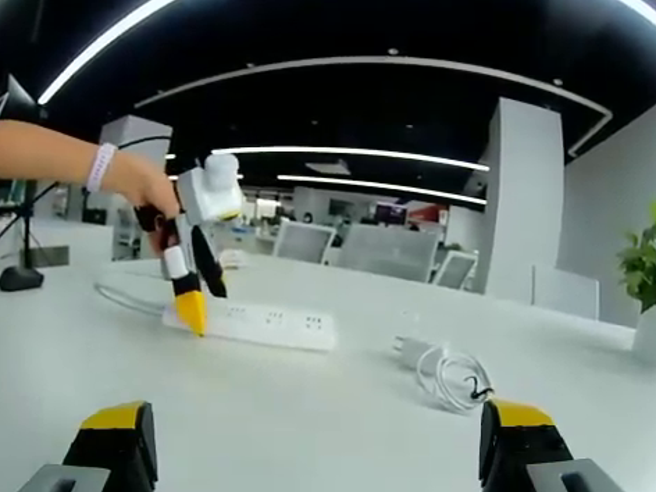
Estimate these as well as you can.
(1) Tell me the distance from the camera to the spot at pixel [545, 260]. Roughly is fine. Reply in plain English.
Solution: 2.16 m or so.
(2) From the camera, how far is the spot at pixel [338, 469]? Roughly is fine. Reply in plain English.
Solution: It's 0.14 m away.
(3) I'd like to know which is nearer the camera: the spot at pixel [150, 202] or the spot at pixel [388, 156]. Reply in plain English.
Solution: Should be the spot at pixel [150, 202].
